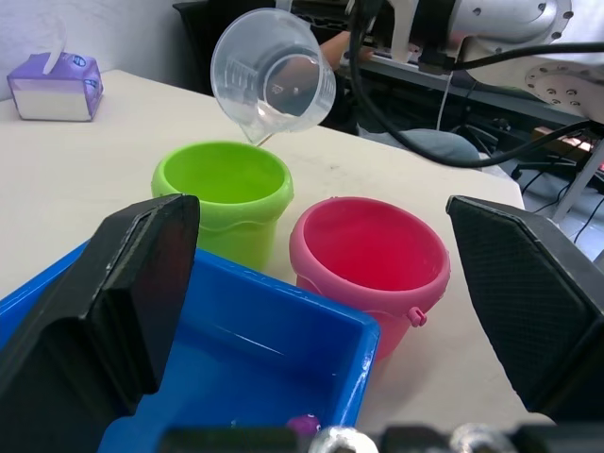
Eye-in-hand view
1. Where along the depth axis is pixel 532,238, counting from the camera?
Its depth is about 6.8 centimeters.
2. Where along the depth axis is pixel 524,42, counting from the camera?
Its depth is about 25.1 centimeters.
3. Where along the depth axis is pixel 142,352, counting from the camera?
Its depth is about 6.5 centimeters.
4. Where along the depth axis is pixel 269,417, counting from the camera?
Its depth is about 22.4 centimeters.
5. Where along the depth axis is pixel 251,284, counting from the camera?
Its depth is about 23.2 centimeters.
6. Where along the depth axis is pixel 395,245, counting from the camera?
Its depth is about 29.8 centimeters.
